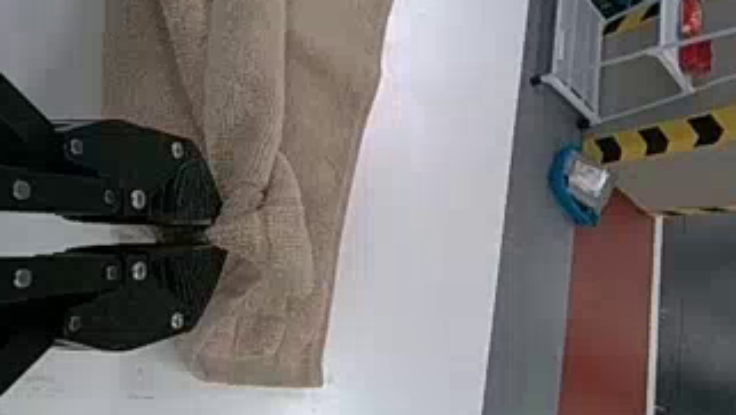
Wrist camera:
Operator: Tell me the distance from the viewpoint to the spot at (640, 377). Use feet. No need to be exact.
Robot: Roughly 8 feet.
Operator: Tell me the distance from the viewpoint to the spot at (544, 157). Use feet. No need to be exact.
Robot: Roughly 7 feet.
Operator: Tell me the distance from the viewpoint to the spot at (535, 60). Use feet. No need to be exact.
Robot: Roughly 7 feet.
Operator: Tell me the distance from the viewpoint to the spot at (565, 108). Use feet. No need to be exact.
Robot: Roughly 7 feet.
